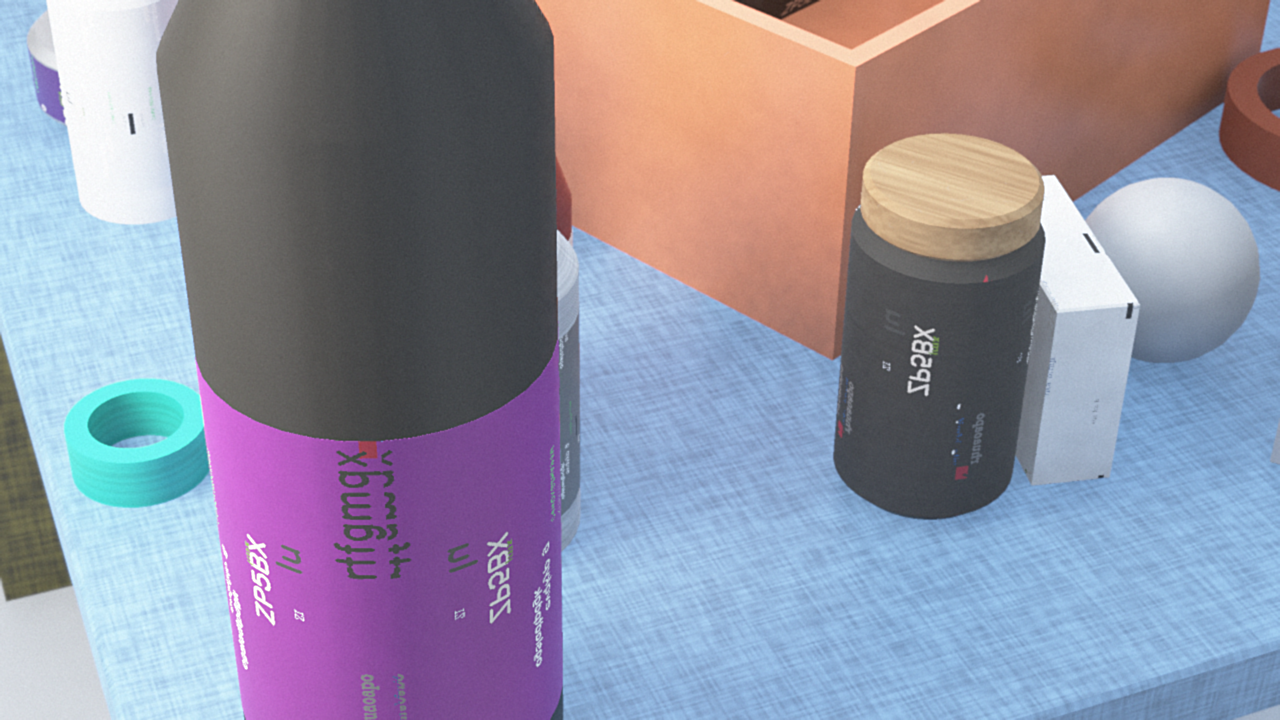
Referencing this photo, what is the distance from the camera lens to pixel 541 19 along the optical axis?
0.47m

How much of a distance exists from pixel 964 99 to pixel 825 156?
2.68 inches

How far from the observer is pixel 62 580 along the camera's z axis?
158.6cm

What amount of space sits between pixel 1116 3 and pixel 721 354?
0.21m

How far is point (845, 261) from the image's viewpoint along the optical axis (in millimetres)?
757

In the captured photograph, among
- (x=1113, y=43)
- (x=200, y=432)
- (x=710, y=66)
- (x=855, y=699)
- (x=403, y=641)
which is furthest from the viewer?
(x=1113, y=43)

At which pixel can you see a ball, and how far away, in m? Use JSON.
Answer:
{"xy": [1179, 265], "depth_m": 0.737}

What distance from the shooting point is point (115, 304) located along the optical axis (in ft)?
2.64

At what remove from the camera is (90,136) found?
32.73 inches

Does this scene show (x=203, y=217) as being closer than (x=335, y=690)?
Yes

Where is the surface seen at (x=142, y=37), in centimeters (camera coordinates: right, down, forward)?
(-18.8, -12.2, 80.7)

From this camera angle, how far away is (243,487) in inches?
19.95

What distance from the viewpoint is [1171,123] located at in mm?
912

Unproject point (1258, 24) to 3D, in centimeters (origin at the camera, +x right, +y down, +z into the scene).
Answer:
(27.1, -14.7, 93.7)

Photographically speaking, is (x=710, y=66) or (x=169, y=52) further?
(x=710, y=66)

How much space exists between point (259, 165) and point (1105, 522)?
36.2cm

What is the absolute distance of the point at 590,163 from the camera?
829 mm

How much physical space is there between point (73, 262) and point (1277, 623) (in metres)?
0.47
